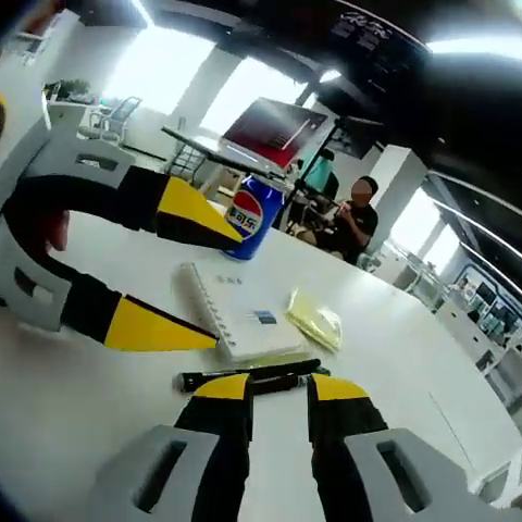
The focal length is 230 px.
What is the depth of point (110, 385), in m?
0.098
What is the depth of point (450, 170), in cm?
277.5
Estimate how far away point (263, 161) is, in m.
0.621
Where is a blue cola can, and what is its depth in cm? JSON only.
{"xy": [258, 201], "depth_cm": 27.5}
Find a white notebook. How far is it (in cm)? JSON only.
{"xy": [238, 309], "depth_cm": 19.7}
